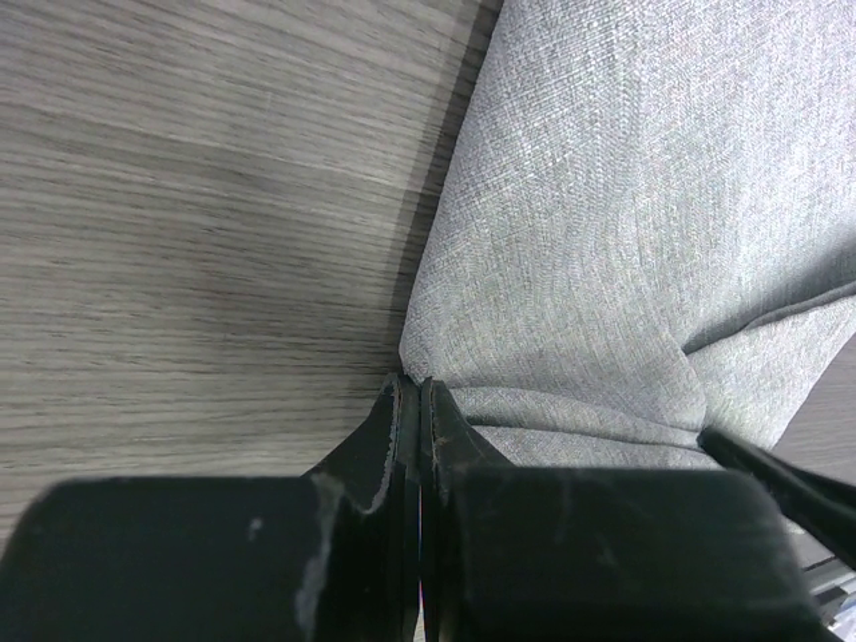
- Point to the cloth, then give the depth in metres.
- x=629, y=240, 0.177 meters
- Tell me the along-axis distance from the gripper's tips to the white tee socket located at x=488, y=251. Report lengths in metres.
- This image doesn't seem to have a white tee socket in it.
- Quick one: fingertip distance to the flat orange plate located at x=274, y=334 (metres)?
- I don't see a flat orange plate.
